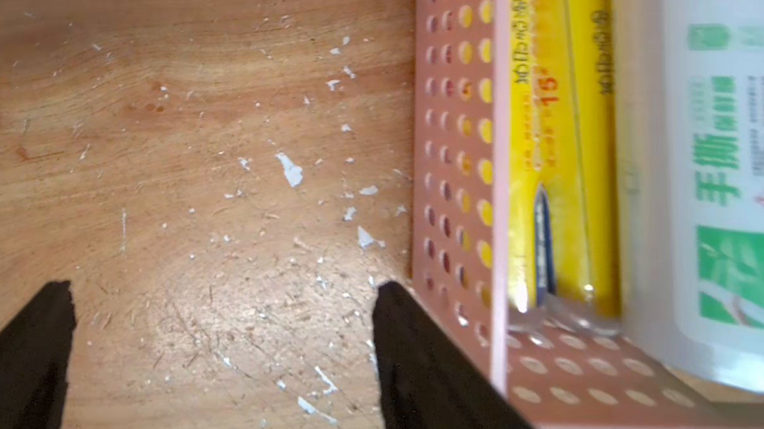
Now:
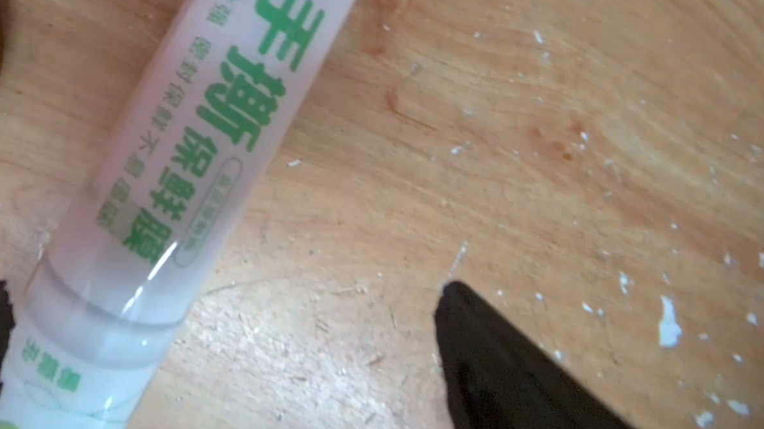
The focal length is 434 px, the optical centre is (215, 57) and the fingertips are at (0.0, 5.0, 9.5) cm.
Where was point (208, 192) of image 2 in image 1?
out of view
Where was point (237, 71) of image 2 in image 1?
out of view
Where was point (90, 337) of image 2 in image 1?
out of view
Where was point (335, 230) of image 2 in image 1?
[33, 259]
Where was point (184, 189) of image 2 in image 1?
out of view
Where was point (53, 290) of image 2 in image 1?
out of view
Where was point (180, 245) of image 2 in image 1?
out of view
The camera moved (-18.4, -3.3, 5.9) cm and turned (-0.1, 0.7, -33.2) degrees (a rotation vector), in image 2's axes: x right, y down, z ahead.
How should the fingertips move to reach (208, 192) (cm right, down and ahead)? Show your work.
Same point in image 1: out of view, so can't triangulate
Depth by eye ≈ 11.8 cm
Right of the camera ≈ -0.2 cm
Down from the camera ≈ 3.4 cm
Offset = (right, down, depth) − fingertips = (-0.2, 3.4, 11.8) − (0.0, 5.0, 9.5) = (-0.2, -1.6, 2.3) cm
Between the fingers? no
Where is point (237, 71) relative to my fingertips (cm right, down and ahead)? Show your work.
Same point in image 1: out of view, so can't triangulate
Depth by eye ≈ 11.8 cm
Right of the camera = (x − centre x) × depth / focal length = (237 − 215) × 11.8 / 434 = 0.6 cm
Down from the camera = (y − centre y) × depth / focal length = (71 − 57) × 11.8 / 434 = 0.4 cm
Offset = (right, down, depth) − fingertips = (0.6, 0.4, 11.8) − (0.0, 5.0, 9.5) = (0.6, -4.6, 2.3) cm
Between the fingers? no
